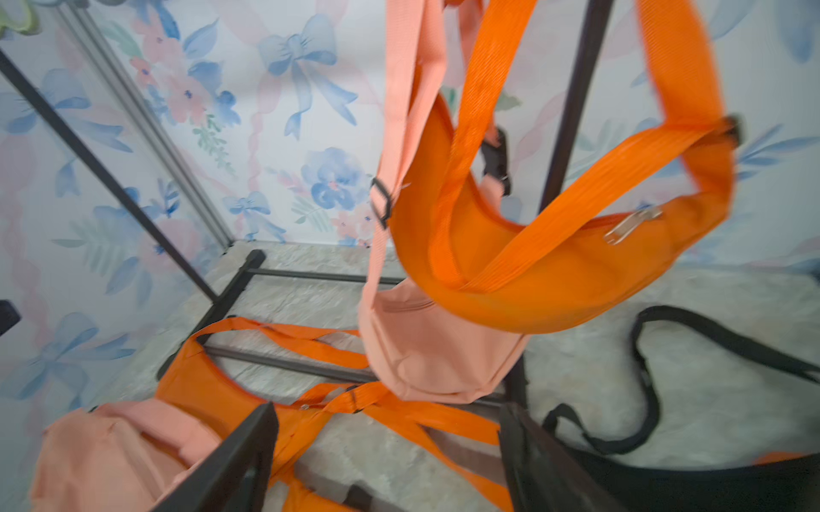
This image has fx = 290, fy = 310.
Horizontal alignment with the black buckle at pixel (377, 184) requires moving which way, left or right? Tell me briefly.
Left.

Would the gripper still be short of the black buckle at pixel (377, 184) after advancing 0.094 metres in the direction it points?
yes

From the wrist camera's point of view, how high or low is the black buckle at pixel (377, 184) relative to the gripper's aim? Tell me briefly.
Move 0.032 metres up.

